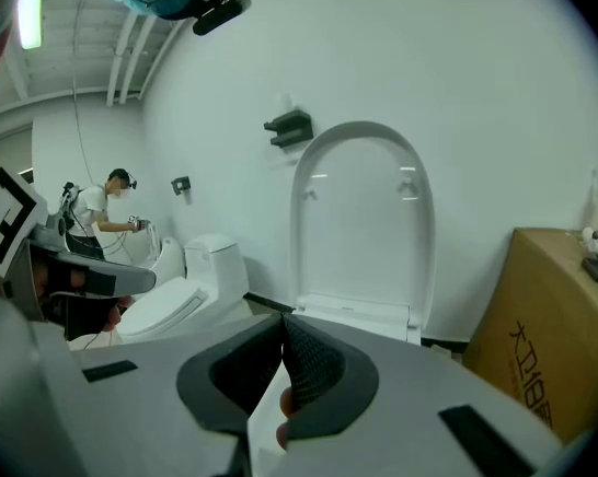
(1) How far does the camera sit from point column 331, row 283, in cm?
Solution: 48.4 centimetres
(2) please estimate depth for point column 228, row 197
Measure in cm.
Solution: 95.5 centimetres
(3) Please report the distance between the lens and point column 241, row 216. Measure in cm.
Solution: 95.1 centimetres
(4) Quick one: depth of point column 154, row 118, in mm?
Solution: 1148 millimetres
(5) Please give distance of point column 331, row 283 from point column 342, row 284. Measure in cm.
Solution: 3.4 centimetres
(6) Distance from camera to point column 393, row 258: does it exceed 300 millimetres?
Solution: Yes
